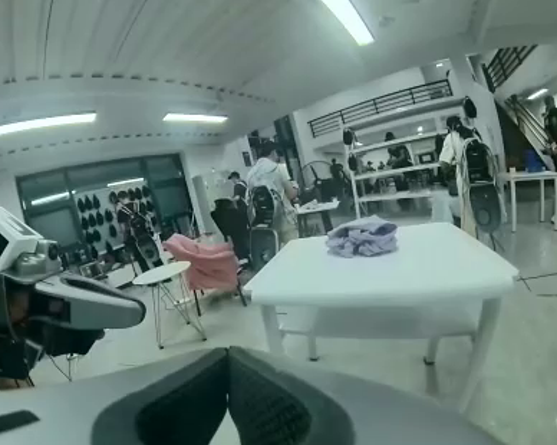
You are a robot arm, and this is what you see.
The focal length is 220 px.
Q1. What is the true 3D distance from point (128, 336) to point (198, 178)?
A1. approx. 3.67 meters

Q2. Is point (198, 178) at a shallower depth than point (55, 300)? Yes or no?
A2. no

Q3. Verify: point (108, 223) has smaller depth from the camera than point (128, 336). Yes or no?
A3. no

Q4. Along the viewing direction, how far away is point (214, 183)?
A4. approx. 4.75 meters

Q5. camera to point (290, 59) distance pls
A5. approx. 2.84 meters

